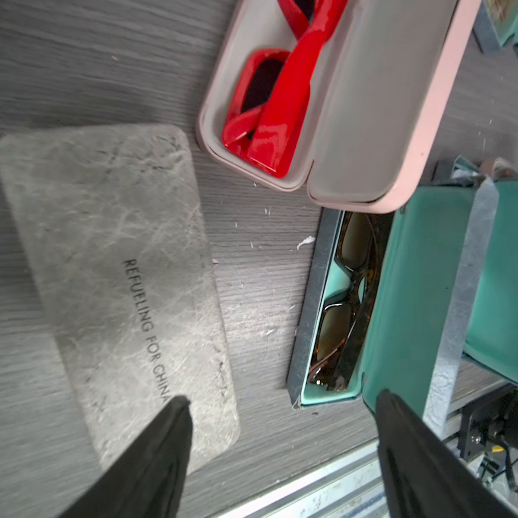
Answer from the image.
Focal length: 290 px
Must the jaws be moved left so they line up with the closed grey case located at x=118, y=277? yes
on the wrist cam picture how far up or down is the closed grey case located at x=118, y=277 from where the fingers aim
A rough figure will do. up by 3 cm
From where this photo was taken, how far away is the closed grey case located at x=118, y=277? A rough figure will do. about 11 cm
